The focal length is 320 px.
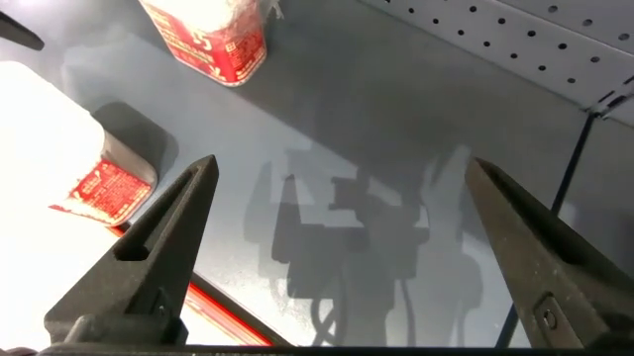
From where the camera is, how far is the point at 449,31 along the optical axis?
29.1cm

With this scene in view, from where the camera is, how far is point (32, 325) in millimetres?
222

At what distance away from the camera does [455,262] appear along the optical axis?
233mm

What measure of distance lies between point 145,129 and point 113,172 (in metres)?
0.081

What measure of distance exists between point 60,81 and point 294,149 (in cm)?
21.7

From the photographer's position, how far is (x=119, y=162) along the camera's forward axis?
0.655 ft

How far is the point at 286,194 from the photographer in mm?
249

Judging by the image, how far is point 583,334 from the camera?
0.067 metres

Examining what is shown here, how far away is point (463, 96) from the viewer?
0.280 meters

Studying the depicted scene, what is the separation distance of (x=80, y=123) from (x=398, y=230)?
8.42 inches

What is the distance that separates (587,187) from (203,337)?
0.305m

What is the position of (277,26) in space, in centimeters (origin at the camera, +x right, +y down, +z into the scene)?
(-3.7, -14.3, 30.3)

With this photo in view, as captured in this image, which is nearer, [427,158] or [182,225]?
[182,225]

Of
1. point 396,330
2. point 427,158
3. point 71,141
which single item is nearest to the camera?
point 71,141

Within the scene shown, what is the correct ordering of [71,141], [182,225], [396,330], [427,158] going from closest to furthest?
[182,225]
[71,141]
[396,330]
[427,158]

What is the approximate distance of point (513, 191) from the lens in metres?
0.097

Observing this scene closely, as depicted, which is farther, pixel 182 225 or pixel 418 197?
pixel 418 197

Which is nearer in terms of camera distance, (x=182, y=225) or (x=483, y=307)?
(x=182, y=225)

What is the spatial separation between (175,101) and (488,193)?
25.4 cm

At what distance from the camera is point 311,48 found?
295 millimetres

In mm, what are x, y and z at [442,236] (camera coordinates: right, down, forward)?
(91, 43, 239)

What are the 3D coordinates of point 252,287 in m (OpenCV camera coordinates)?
(-0.046, 0.076, 0.227)

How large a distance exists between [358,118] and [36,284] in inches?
10.56
